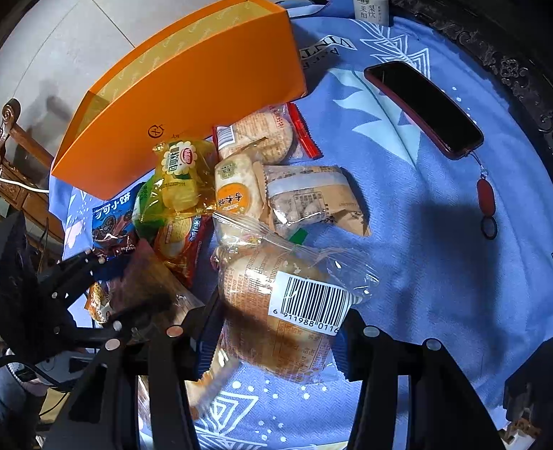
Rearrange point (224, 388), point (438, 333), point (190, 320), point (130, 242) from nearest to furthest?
point (190, 320) → point (438, 333) → point (224, 388) → point (130, 242)

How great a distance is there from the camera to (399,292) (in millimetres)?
147

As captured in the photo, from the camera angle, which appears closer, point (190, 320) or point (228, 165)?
point (190, 320)

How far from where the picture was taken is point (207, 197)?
189 millimetres

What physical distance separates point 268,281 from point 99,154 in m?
0.26

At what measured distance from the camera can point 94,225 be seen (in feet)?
0.69

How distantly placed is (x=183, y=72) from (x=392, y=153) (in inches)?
8.17

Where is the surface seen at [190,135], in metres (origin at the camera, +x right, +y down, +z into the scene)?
(-0.101, -0.106, 0.234)

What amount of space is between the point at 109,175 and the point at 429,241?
14.55 inches

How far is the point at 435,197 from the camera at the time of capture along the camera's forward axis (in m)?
0.16

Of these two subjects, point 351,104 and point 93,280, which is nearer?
point 93,280

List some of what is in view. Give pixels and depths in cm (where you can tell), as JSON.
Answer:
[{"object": "dark red case", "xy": [423, 107], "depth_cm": 18.4}, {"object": "red-edged cracker pack", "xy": [269, 131], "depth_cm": 21.0}, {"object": "barcode label", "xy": [283, 305], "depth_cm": 9.2}, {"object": "yellow cake pack", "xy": [181, 175], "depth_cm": 17.9}, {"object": "drink can", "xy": [369, 6]}, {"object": "blue patterned cloth", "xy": [434, 240], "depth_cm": 15.1}]

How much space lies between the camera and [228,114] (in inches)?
8.85

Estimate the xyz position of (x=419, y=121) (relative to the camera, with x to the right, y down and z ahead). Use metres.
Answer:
(0.154, -0.113, 0.184)

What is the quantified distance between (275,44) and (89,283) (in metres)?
0.28

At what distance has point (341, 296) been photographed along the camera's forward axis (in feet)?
0.29

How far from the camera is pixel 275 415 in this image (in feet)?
0.44

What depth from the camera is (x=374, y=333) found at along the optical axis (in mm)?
75
